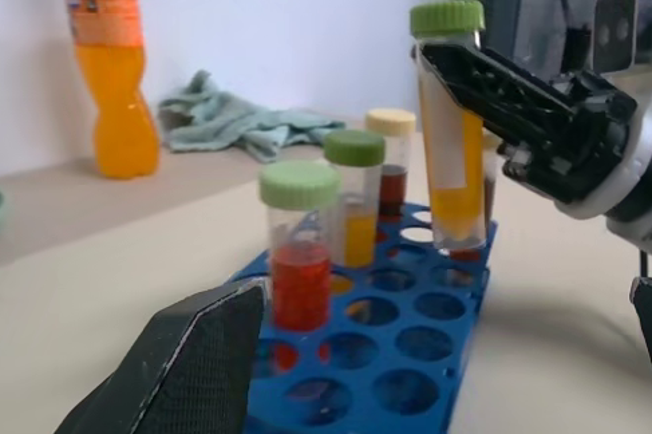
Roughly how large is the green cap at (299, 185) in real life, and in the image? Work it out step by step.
True size ~ 3.3 cm
Opposite edges: (260, 185), (338, 185)
Apparent size = 338 - 260 = 78 px
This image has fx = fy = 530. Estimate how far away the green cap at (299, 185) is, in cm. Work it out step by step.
Depth = focal length * true size / apparent size = 530 * 3.3 / 78 = 22.4 cm
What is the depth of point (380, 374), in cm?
22.4
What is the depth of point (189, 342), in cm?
7.0
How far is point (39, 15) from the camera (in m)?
0.506
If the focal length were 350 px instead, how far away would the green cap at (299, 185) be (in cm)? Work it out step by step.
Depth = focal length * true size / apparent size = 350 * 3.3 / 78 = 14.8 cm
